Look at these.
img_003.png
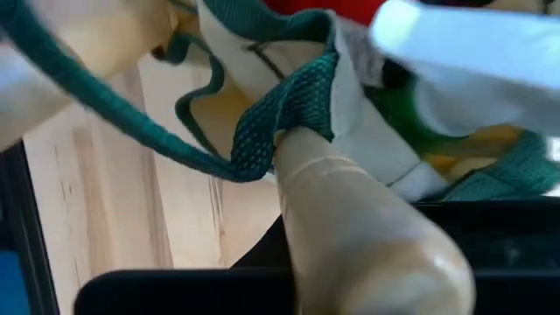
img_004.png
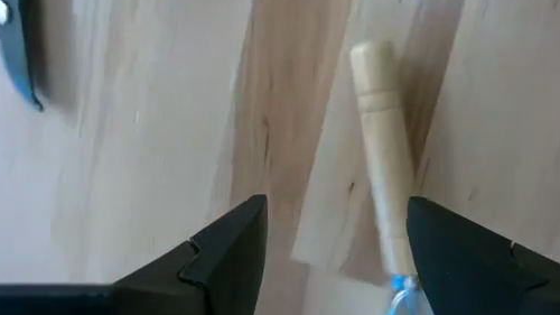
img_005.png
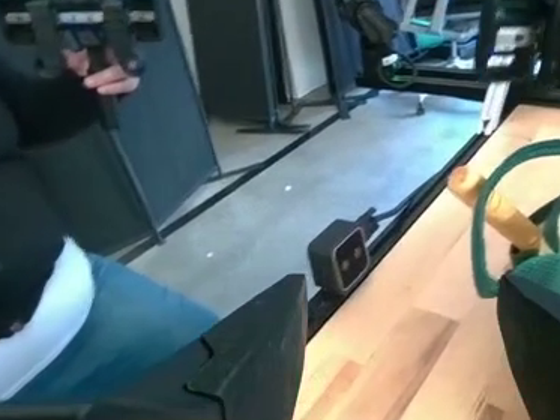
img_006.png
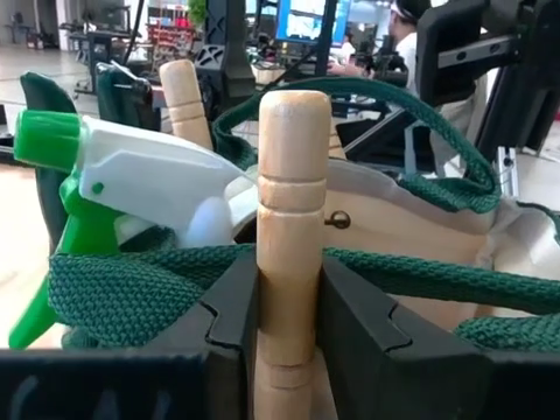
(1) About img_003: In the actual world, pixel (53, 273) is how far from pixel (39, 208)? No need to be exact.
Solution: Around 5cm, point to point.
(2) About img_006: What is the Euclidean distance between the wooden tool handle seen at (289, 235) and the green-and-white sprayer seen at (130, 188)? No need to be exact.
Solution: I'd say 6cm.
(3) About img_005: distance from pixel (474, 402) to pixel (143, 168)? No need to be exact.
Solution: roughly 221cm
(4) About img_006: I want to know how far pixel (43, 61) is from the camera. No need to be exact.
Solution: Estimated at 462cm.
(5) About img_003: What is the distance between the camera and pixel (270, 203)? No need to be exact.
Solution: 22cm or so.
